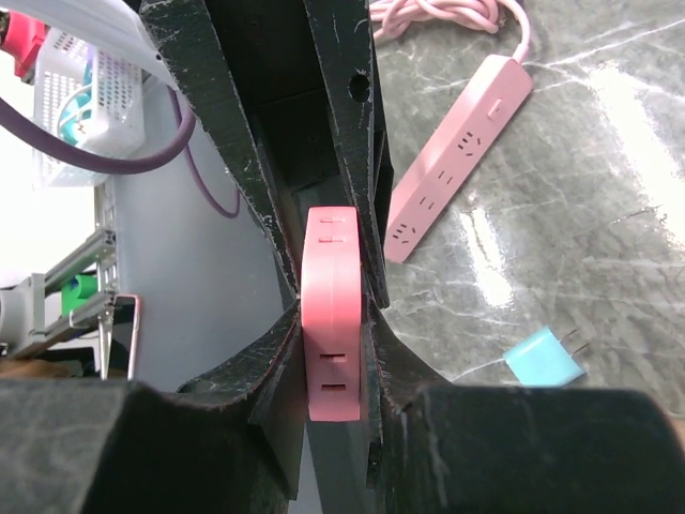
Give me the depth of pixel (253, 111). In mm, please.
Around 171 millimeters
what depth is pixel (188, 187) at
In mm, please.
Around 665 millimeters
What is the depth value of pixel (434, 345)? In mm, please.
Around 394 millimeters
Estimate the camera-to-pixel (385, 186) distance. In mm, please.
Around 200 millimeters
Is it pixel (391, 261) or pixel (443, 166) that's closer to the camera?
Pixel (443, 166)
